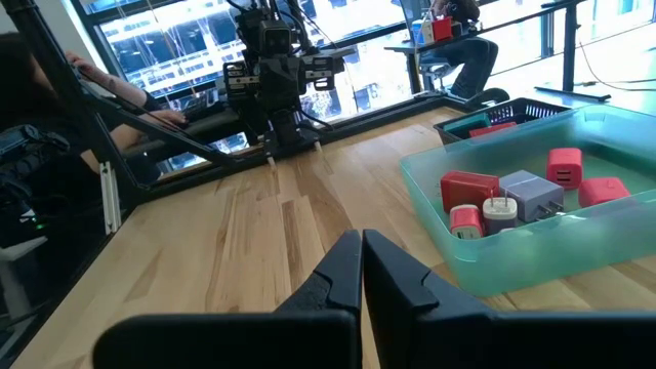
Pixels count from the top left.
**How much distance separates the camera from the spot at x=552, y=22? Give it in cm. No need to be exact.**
316

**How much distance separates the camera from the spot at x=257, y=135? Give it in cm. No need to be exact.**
74

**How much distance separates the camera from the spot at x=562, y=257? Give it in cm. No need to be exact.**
26

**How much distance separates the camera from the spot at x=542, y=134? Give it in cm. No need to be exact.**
41

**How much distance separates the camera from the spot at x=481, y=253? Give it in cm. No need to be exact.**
25

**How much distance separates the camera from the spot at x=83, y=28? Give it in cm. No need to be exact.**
250

